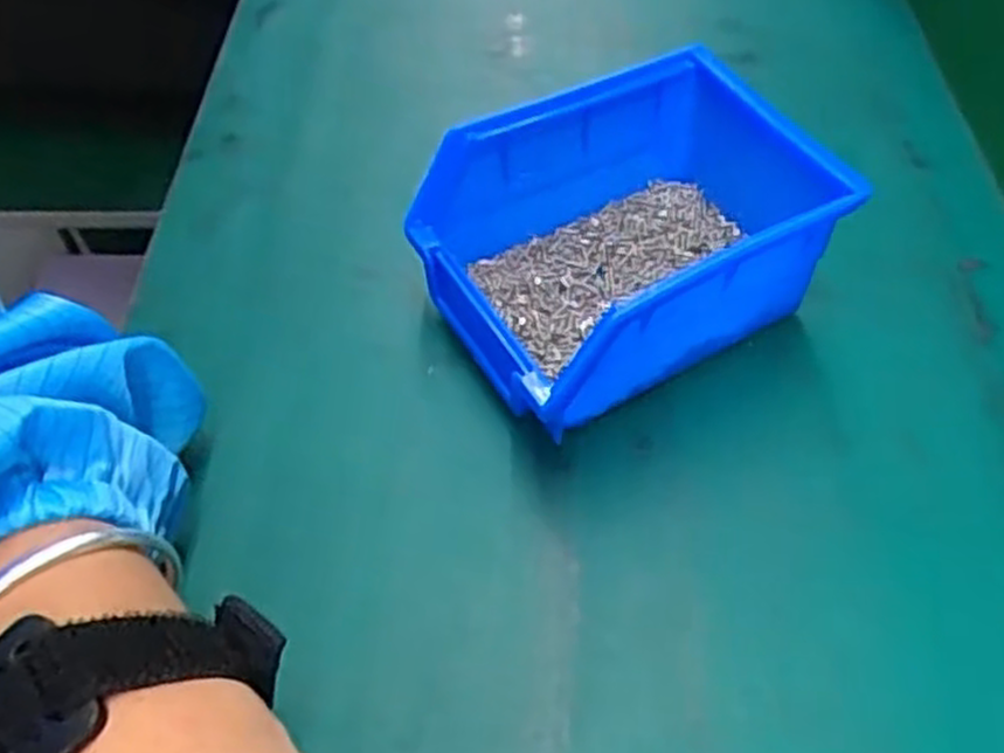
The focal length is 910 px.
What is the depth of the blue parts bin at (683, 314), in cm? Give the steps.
Edges: (460, 341), (824, 147)
Physical span ≈ 16.2 cm
Span in pixels = √((824 - 460)² + (341 - 147)²) = 412 px
Distance = focal length · physical span / span in pixels = 910 · 16.2 / 412 = 35.8 cm
